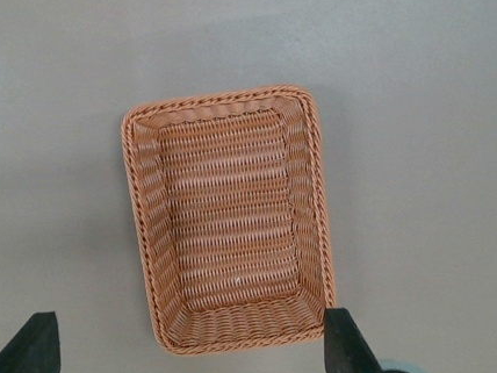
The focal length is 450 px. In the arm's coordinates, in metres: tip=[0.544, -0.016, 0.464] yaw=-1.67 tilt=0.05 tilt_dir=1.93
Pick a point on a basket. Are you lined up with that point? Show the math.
Basket: at (225, 166)
Where the gripper would land: (224, 154)
Error right in the image ≈ 0.001 m
Error up in the image ≈ -0.015 m
Image right, in the arm's axes = (cos(yaw), sin(yaw)) = (cos(-1.67), sin(-1.67)) = (-0.099, -0.995)
Image up, in the arm's axes = (-sin(yaw), cos(yaw)) = (0.995, -0.099)
Move = error right × image right + error up × image up = 0.001 × (-0.099, -0.995) + (-0.015) × (0.995, -0.099) = (-0.015, 0.000) m
Goal = tip + move = (0.544, -0.016) + (-0.015, 0.000) = (0.529, -0.016) m
Length of the move = √((-0.015)² + 0.000²) = 0.015 m
Lined up (within 0.02 m)? 0.015 < 0.02, so yes
